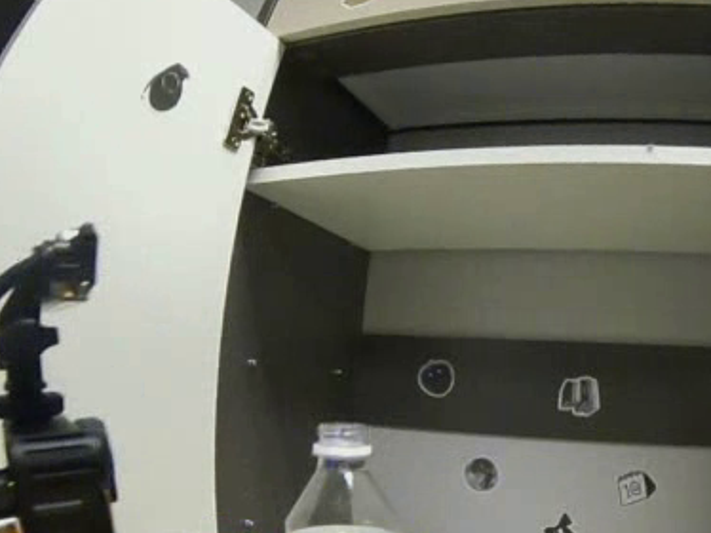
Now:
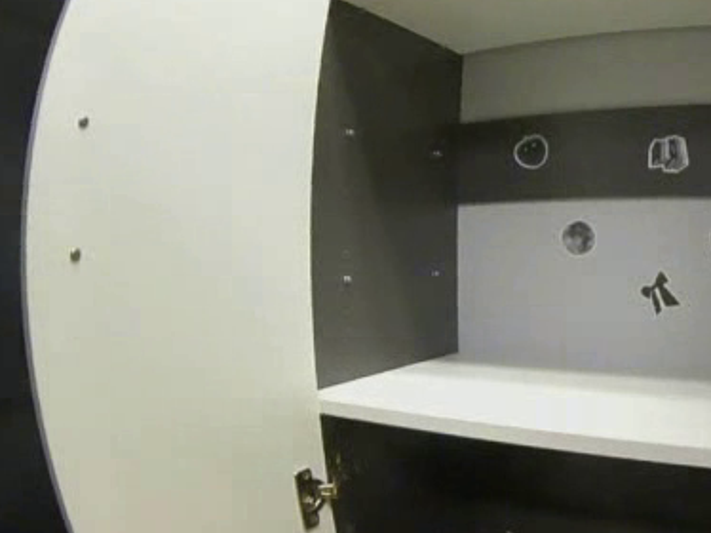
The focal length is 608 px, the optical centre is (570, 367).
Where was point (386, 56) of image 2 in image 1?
[291, 251]
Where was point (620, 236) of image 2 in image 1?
[524, 476]
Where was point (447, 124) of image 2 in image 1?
[348, 336]
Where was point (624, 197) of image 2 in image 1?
[530, 436]
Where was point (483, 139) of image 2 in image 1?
[385, 358]
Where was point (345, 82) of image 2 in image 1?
[251, 294]
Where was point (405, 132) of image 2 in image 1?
[305, 339]
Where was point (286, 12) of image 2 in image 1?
[193, 214]
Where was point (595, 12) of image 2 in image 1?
[522, 234]
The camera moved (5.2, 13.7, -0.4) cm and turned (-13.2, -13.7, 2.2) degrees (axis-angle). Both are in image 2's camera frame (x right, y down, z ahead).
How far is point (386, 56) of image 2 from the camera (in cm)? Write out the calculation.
In image 1: (291, 251)
Lens distortion: too large to triangulate
Depth ~ 53.0 cm
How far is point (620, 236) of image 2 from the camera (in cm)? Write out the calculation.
In image 1: (524, 476)
Lens distortion: too large to triangulate
Depth ~ 63.1 cm
